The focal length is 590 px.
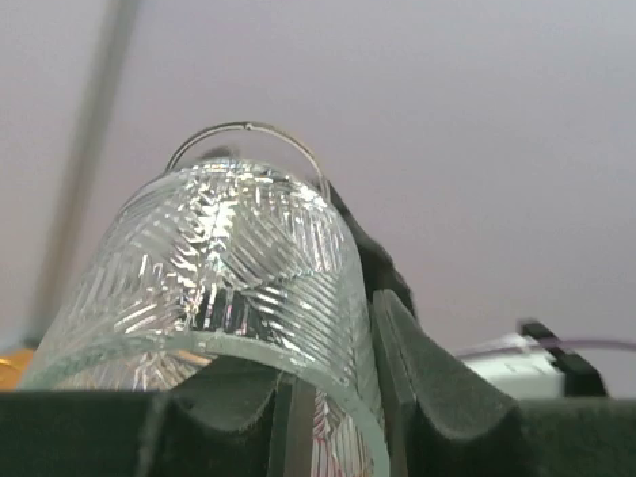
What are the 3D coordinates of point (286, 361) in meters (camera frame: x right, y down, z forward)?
(-0.005, 0.019, 0.093)

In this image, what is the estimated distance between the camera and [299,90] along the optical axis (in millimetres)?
874

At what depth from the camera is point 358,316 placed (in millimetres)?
115

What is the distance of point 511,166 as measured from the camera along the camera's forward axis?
799 mm

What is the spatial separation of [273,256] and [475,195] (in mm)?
749

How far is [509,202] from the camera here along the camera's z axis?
2.653 ft

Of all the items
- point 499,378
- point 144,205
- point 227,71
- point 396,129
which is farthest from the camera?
point 227,71

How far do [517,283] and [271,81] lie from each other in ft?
1.539

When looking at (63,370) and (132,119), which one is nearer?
(63,370)

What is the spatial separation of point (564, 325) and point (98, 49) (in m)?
0.830

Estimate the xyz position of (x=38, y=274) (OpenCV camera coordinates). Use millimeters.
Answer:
(-486, 62, 1044)

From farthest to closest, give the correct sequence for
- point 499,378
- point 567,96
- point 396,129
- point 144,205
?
point 396,129, point 567,96, point 499,378, point 144,205

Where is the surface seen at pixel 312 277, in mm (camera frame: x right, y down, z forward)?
(-1, 7, 112)

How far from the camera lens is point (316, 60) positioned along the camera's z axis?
858mm

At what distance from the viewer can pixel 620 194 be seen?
76.3 centimetres

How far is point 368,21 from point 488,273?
1.314 ft

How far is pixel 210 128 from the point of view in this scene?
2.826 ft

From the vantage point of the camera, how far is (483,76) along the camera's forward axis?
0.790 m

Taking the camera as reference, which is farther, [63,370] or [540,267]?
[540,267]

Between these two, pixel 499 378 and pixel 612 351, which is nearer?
pixel 499 378

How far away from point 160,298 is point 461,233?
0.773 meters

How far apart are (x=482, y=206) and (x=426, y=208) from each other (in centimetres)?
7.9

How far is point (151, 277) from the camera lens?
0.343 feet
